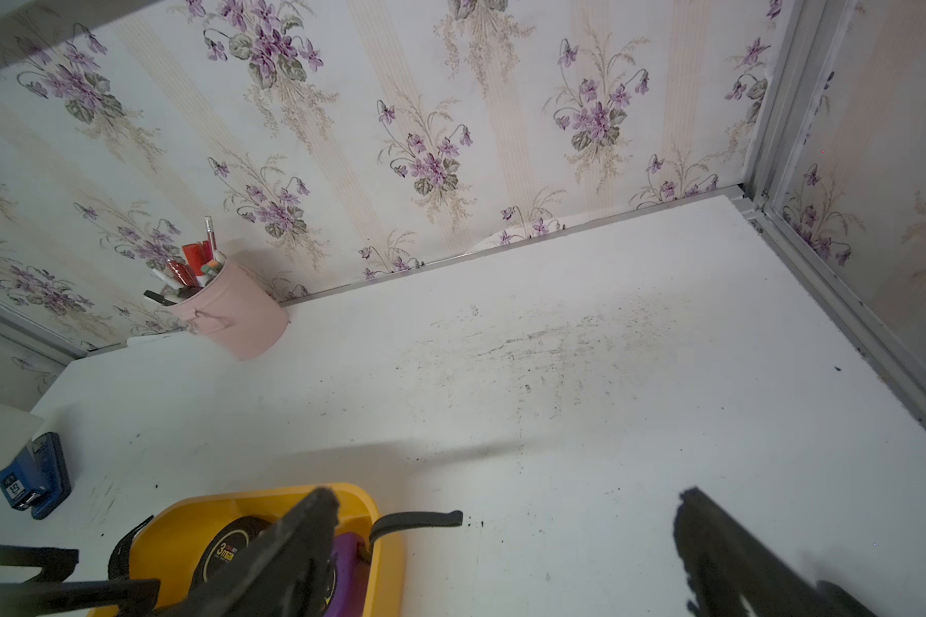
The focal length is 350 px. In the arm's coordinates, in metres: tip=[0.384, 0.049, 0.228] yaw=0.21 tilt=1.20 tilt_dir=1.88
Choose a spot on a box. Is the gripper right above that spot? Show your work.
Box: at (176, 533)
Going straight down, the gripper lands at: (574, 590)
Offset right in the image ~ -0.363 m
Offset up in the image ~ 0.040 m
Image right, in the arm's axes = (cos(yaw), sin(yaw)) = (cos(0.21), sin(0.21)) = (0.978, 0.208)
Image up, in the arm's axes = (-sin(yaw), cos(yaw)) = (-0.208, 0.978)
Move = offset right * image right + offset up * image up = -0.363 * (0.978, 0.208) + 0.040 * (-0.208, 0.978) = (-0.363, -0.036) m
New position = tip + move = (0.384, 0.049) + (-0.363, -0.036) = (0.021, 0.013) m
Distance to move = sqrt((-0.363)**2 + (-0.036)**2) = 0.365 m
Lined up (within 0.02 m)? 0.365 >= 0.02, so no
